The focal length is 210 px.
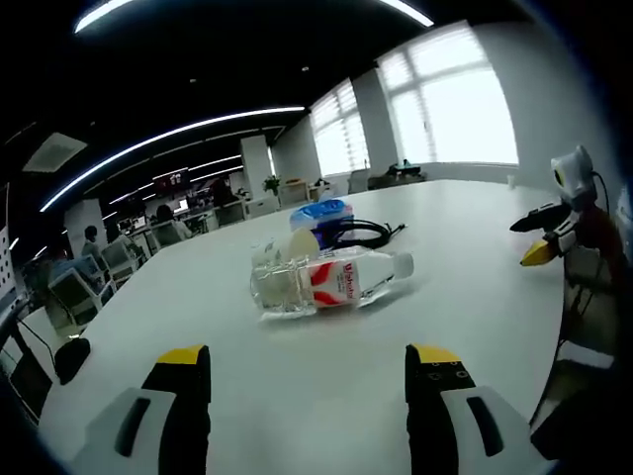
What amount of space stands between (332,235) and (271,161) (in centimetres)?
636.5

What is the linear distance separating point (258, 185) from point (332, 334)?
20.244 feet

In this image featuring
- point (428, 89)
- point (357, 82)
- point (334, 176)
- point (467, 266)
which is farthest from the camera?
point (334, 176)

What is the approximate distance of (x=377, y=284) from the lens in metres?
0.217

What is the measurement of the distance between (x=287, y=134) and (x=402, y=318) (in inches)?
270.52

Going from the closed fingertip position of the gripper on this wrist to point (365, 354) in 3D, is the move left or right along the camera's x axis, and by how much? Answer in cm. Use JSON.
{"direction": "right", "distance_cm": 4.5}

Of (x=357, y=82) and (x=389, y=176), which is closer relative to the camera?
(x=389, y=176)

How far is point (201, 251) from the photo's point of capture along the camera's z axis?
0.629 metres

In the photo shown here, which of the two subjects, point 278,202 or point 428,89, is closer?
point 428,89

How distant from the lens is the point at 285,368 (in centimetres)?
15.6

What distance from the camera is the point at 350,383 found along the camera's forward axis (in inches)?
5.15

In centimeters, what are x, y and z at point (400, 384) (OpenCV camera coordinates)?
(6.2, 9.7, 11.8)

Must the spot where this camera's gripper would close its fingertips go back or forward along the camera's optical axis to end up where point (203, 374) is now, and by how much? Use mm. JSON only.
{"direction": "back", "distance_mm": 53}

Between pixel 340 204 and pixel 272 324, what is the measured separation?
40.2 centimetres

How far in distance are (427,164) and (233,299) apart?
273.9 cm

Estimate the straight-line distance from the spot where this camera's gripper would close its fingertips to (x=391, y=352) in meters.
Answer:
0.079

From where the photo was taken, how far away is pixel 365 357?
0.153 metres

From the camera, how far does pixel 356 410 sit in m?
0.108

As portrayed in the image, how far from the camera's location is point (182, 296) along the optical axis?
0.323m

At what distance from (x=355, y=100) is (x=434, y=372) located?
4409 mm

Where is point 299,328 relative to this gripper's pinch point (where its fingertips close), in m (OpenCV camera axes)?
(-0.014, 0.031, 0.083)

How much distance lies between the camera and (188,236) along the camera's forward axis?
243.9 centimetres

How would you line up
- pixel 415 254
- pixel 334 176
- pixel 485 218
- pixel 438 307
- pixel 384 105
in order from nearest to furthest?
1. pixel 438 307
2. pixel 415 254
3. pixel 485 218
4. pixel 384 105
5. pixel 334 176

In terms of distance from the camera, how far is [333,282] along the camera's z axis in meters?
0.207

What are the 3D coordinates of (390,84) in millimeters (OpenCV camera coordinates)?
(1154, -2525, 2274)

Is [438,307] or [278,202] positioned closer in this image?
[438,307]

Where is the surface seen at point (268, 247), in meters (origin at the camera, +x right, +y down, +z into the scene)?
(-0.065, -0.003, 0.290)
